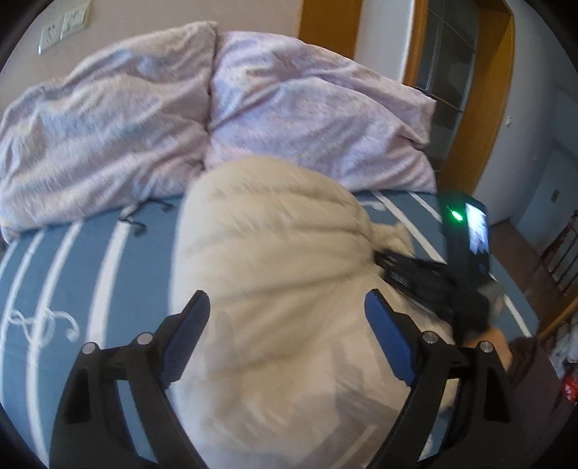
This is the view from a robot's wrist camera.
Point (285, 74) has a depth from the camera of 33 centimeters.
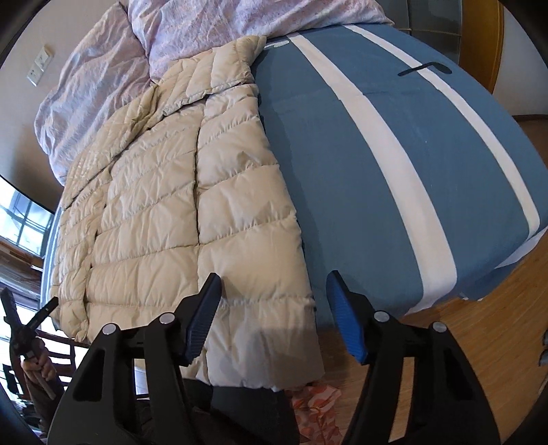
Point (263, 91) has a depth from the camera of 24 centimeters.
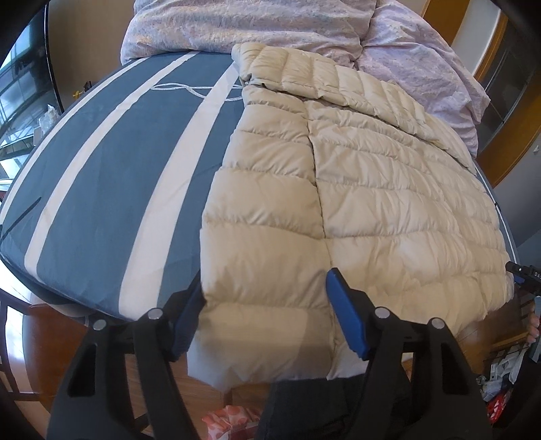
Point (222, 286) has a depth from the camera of 10 centimeters.
